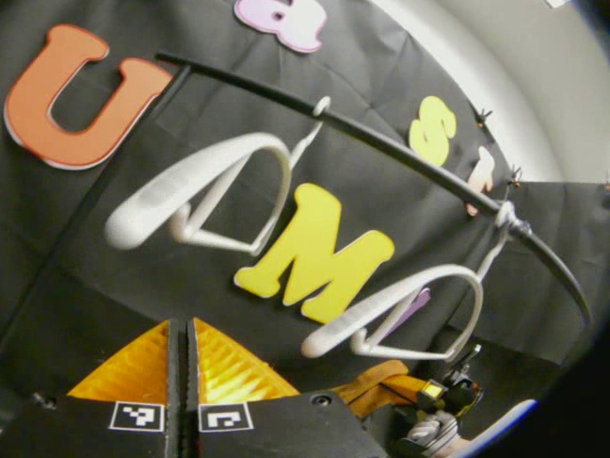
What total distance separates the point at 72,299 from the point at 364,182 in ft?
2.237

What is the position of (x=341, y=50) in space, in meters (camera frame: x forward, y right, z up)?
(0.608, 0.130, 0.461)

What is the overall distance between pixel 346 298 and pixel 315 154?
0.382 meters

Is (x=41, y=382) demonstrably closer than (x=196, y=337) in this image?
No

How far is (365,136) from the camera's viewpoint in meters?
0.263

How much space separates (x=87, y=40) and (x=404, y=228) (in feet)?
2.838

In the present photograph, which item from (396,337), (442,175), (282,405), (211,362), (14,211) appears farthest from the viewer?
(396,337)

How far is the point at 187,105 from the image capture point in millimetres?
468

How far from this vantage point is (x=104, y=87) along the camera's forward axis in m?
0.385

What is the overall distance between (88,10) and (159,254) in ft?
1.912

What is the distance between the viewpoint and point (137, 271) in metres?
0.488

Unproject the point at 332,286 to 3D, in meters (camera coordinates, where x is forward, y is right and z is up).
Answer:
(0.680, 0.070, -0.145)

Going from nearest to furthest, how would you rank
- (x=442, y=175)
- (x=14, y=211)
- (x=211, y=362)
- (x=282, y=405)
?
(x=282, y=405), (x=211, y=362), (x=442, y=175), (x=14, y=211)

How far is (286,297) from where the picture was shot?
24.91 inches

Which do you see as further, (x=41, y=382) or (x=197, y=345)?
(x=41, y=382)

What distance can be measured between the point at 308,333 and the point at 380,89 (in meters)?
0.682

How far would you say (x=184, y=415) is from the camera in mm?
70

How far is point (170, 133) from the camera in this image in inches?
18.17

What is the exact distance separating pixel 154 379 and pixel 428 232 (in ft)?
2.808

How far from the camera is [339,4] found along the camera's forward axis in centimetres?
58.8

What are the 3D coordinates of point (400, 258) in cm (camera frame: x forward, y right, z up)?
(79.4, 26.7, -9.4)

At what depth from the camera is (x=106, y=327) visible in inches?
19.04

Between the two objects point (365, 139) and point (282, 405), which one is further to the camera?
point (365, 139)
